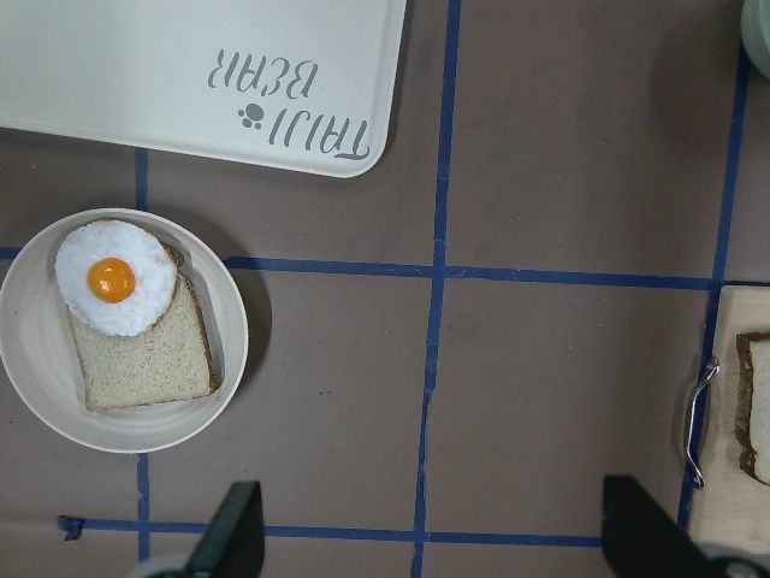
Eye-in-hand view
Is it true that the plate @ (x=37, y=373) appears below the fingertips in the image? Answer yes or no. No.
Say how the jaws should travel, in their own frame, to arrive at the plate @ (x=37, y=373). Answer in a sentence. Using the gripper's own axes, the move from the fingertips to the plate @ (x=37, y=373) is 29.9 centimeters to the left, 4.4 centimeters down and 29.2 centimeters forward.
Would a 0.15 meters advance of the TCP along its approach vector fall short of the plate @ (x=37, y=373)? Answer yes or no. Yes
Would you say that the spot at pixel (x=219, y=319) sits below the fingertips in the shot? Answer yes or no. No.
